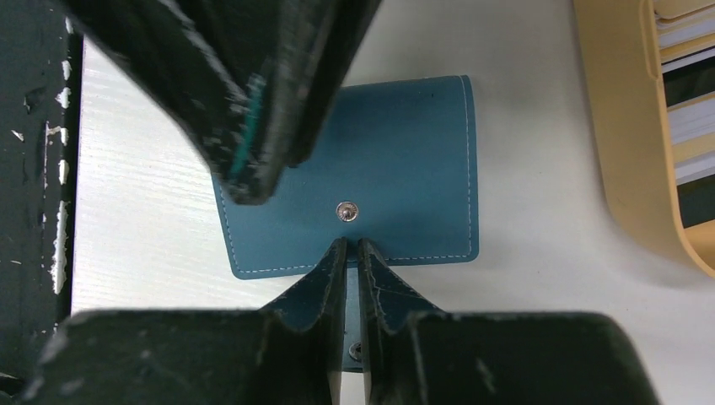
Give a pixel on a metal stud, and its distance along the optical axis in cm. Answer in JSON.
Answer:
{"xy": [346, 212], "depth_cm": 14.8}

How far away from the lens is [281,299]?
86 mm

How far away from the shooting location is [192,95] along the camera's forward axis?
82 mm

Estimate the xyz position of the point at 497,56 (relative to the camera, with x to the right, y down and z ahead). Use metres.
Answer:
(0.061, -0.063, 0.155)

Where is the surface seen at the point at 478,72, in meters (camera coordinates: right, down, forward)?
(0.053, -0.057, 0.156)

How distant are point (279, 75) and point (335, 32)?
0.028 meters

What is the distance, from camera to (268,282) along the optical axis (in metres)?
0.175

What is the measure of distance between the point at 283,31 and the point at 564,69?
0.457 ft

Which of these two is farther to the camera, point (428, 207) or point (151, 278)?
point (151, 278)

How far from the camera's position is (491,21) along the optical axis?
152 mm

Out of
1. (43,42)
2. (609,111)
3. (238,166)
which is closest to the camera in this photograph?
(238,166)

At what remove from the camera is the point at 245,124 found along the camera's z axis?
0.082m

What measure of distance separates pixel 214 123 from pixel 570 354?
0.081 meters

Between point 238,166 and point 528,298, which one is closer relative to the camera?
point 238,166

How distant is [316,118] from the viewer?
0.108m

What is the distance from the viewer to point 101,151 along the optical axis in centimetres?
16.8

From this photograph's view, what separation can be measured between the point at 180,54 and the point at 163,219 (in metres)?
0.118

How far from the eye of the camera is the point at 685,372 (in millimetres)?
175

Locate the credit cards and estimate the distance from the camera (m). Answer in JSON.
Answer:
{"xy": [685, 84], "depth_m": 0.128}

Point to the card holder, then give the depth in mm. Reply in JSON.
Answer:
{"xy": [405, 143], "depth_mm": 142}
